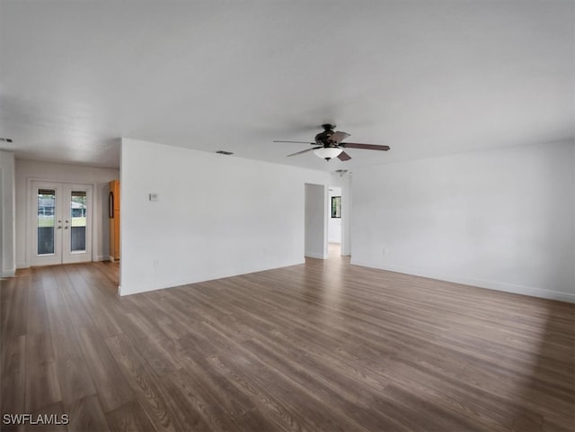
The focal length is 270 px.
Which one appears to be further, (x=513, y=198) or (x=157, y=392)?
(x=513, y=198)

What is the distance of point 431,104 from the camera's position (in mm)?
2900

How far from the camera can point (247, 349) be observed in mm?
2693

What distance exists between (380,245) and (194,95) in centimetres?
535

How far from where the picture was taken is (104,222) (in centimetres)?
755

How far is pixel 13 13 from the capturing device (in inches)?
63.4

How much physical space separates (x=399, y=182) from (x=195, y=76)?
5.13 meters

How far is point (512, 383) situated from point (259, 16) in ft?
10.7

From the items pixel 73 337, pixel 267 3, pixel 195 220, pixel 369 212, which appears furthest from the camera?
pixel 369 212

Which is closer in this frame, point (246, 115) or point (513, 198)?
point (246, 115)

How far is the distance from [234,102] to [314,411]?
9.34ft

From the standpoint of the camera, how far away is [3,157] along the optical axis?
17.7 feet

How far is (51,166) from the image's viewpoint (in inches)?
262

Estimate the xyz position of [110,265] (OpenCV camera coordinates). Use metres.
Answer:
(-4.39, 1.24, 6.76)

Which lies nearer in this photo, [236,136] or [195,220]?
[236,136]

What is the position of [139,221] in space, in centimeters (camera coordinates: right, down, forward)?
(-246, 10, 452)

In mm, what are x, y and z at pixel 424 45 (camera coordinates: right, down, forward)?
(954, -1186, 1895)

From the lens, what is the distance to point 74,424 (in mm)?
1731

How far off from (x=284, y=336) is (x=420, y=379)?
1351 millimetres

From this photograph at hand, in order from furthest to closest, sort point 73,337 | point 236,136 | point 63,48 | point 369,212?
1. point 369,212
2. point 236,136
3. point 73,337
4. point 63,48

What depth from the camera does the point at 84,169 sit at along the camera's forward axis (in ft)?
23.4

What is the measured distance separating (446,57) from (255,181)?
15.0 ft

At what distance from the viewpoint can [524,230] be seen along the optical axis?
462cm
